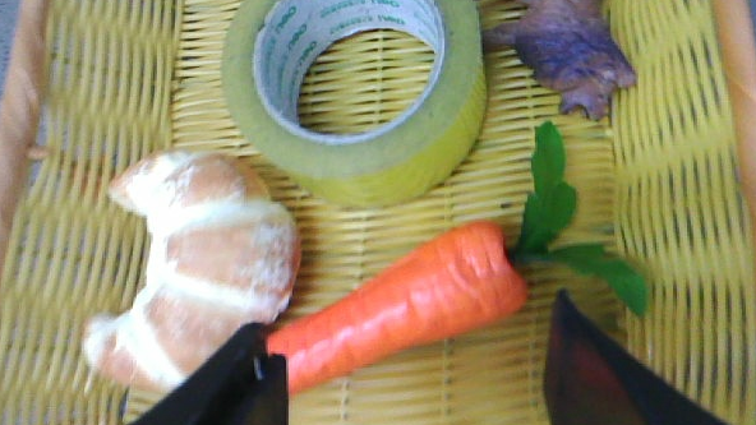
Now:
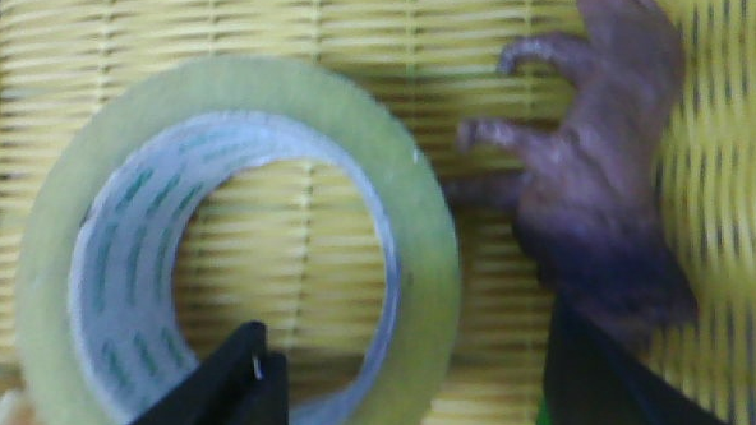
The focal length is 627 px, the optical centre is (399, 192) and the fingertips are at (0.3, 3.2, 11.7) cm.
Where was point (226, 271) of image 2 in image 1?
[329, 102]
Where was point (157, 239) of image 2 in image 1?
[291, 70]
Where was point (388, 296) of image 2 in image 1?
[439, 44]
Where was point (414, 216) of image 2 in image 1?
[452, 2]
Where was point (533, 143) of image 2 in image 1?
out of view
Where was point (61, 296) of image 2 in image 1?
[249, 67]
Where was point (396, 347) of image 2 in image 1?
[445, 68]
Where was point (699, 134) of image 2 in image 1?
out of view
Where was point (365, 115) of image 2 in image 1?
out of view
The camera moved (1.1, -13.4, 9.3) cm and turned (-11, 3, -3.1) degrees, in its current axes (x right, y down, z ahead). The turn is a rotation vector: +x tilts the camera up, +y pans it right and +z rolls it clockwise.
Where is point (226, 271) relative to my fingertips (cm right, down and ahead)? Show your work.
Same point in image 1: (329, 102)
Lens distortion: small
With the camera's turn undone = (329, 102) rotated by (11, -3, 3.1) degrees = (300, -32)
Disparity in y = -32 − 271 = -303 px
Pixels from centre = -32 − 192 = -224 px
Depth = (focal length × move down − pixels from centre × move ahead) ÷ disparity = (627 × (-13.4) − (-224) × 9.3) ÷ (-303) = (-8401.8 − (-2083.2)) ÷ (-303) = -6318.6 ÷ (-303) = 20.9 cm
Right of the camera = (x − centre x) × depth ÷ focal length = (226 − 399) × 20.9 ÷ 627 = -5.8 cm
Down from the camera = (y − centre y) × depth ÷ focal length = (271 − 192) × 20.9 ÷ 627 = 2.6 cm
Offset = (right, down, depth) − fingertips = (-5.8, 2.6, 20.9) − (0.3, 3.2, 11.7) = (-6.1, -0.6, 9.2) cm
If I closed now, would that point be between the fingertips? no
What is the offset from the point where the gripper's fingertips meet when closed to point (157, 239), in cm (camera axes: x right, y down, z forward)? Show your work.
Same point in image 1: (291, 70)
Lens distortion: small
With the camera's turn undone = (291, 70) rotated by (11, -3, 3.1) degrees = (260, -71)
Disparity in y = -71 − 239 = -310 px
Pixels from centre = -71 − 192 = -263 px
Depth = (focal length × move down − pixels from centre × move ahead) ÷ disparity = (627 × (-13.4) − (-263) × 9.3) ÷ (-310) = (-8401.8 − (-2445.9)) ÷ (-310) = -5955.9 ÷ (-310) = 19.2 cm
Right of the camera = (x − centre x) × depth ÷ focal length = (157 − 399) × 19.2 ÷ 627 = -7.4 cm
Down from the camera = (y − centre y) × depth ÷ focal length = (239 − 192) × 19.2 ÷ 627 = 1.4 cm
Offset = (right, down, depth) − fingertips = (-7.4, 1.4, 19.2) − (0.3, 3.2, 11.7) = (-7.7, -1.8, 7.5) cm
If I closed now, would that point be between the fingertips? no
